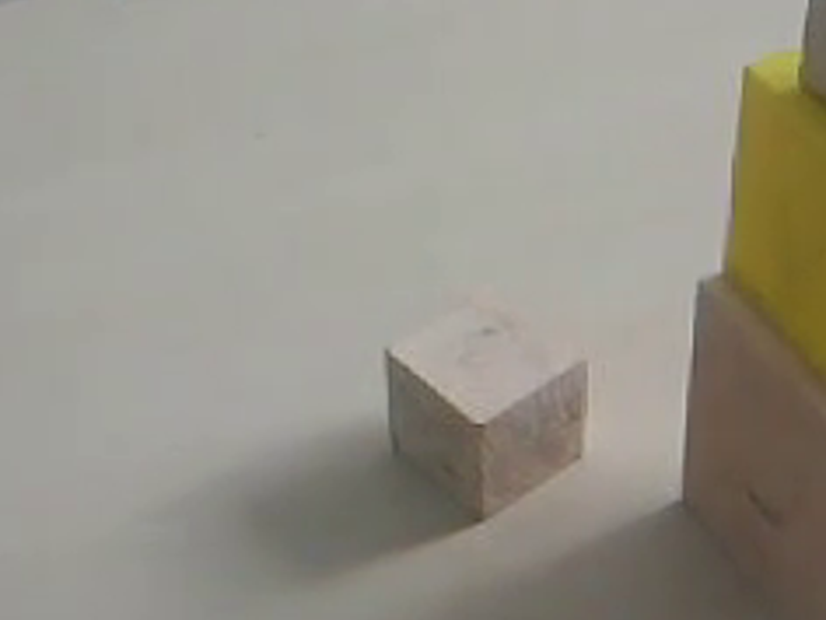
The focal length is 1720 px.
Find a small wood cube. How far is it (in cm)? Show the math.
Position in the image: (484, 394)
Endpoints: (437, 319), (538, 488)
Apparent size = √((538 − 437)² + (488 − 319)²) = 197 px
Actual size ≈ 5.4 cm
Distance from the camera = focal length × actual size / apparent size = 1720 × 5.4 / 197 = 47.1 cm
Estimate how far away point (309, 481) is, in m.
0.483
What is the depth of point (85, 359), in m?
0.518
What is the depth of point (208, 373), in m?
0.515
